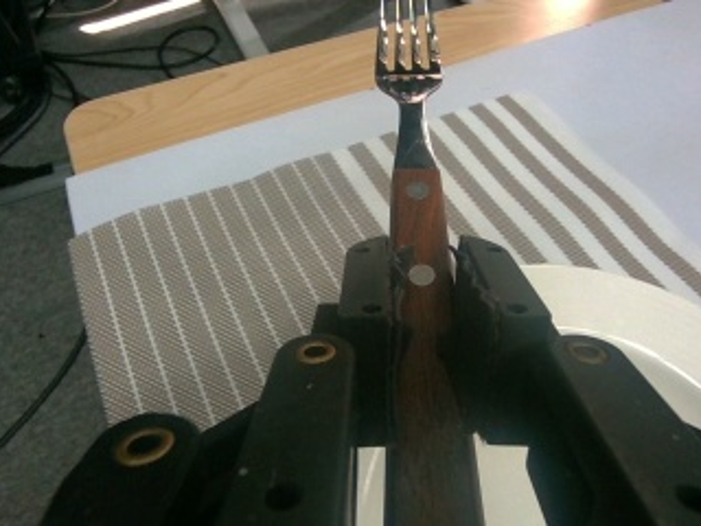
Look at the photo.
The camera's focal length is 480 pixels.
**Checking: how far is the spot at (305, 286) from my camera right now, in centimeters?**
23.9 centimetres, roughly.

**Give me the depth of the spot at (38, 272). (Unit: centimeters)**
About 99.8 centimetres.

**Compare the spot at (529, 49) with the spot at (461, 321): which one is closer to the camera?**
That's the spot at (461, 321).

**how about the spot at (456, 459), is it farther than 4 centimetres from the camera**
Yes

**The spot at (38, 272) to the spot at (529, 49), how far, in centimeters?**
About 101.9 centimetres apart.

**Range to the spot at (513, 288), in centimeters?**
Somewhere near 8.3 centimetres.

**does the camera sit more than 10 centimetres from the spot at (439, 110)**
Yes

